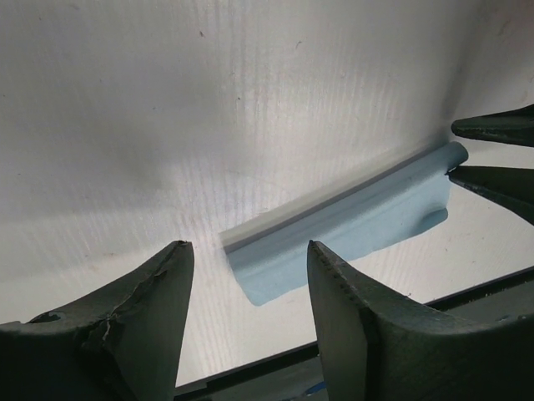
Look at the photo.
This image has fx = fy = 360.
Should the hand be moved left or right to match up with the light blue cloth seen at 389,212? Right.
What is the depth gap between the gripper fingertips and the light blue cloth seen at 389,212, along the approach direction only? 60mm.
